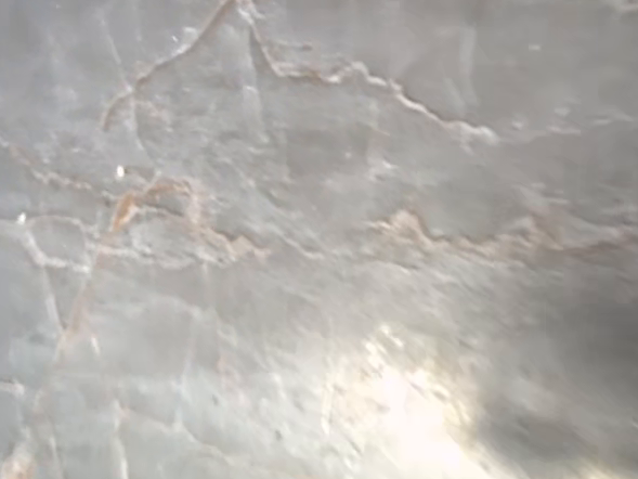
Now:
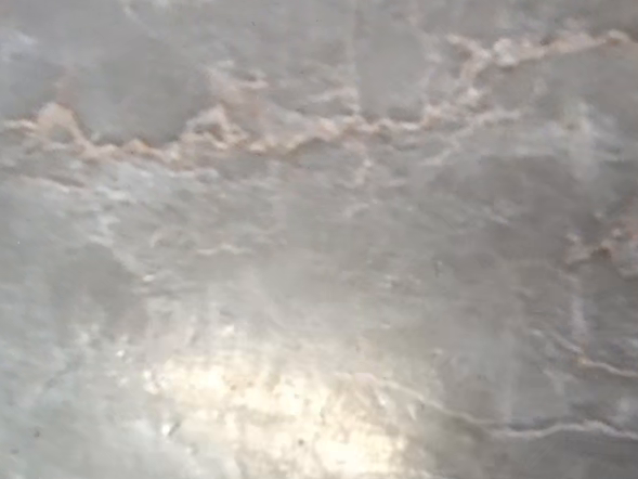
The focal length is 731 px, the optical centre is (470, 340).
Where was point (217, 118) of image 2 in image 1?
[526, 225]
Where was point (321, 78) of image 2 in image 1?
[610, 197]
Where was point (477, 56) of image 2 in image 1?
out of view
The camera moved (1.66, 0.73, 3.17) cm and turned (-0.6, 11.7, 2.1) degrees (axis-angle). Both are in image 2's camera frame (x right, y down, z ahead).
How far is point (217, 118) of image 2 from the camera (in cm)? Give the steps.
Match in image 1: (526, 225)
Lens distortion: small, but non-square pixels can throw off triangulation
Estimated depth ~ 9.8 cm
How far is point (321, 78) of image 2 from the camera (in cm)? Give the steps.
Match in image 1: (610, 197)
Lens distortion: small, but non-square pixels can throw off triangulation
Estimated depth ~ 9.5 cm
